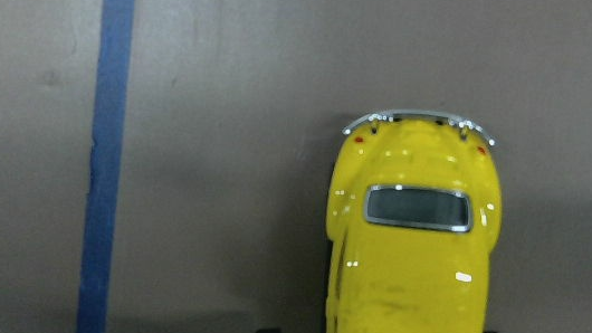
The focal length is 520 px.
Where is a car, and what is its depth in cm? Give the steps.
Position in the image: (413, 212)
Edge pixels: (329, 271), (487, 286)
Span in the image = sqrt((487 - 329)**2 + (286 - 271)**2) = 159 px
Physical span ~ 4.2 cm
Distance = focal length * physical span / span in the image = 520 * 4.2 / 159 = 13.7 cm
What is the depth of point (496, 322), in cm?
16.9
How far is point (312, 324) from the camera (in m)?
0.17
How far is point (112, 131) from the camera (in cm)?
16.8
